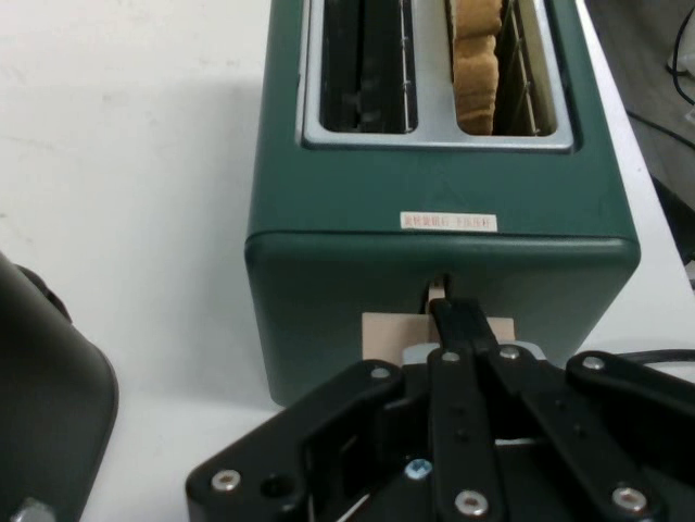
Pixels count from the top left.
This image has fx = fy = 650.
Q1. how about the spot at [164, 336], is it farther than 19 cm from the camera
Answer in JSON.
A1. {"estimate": true}

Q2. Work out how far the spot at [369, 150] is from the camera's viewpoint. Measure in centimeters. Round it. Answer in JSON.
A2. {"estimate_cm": 22}

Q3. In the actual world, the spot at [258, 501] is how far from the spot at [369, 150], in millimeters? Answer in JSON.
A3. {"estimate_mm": 136}

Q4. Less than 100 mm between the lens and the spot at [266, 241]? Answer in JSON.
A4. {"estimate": false}

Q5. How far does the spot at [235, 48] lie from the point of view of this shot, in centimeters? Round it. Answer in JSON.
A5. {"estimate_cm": 50}

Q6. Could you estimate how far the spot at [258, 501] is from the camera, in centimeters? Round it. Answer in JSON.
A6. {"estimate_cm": 10}

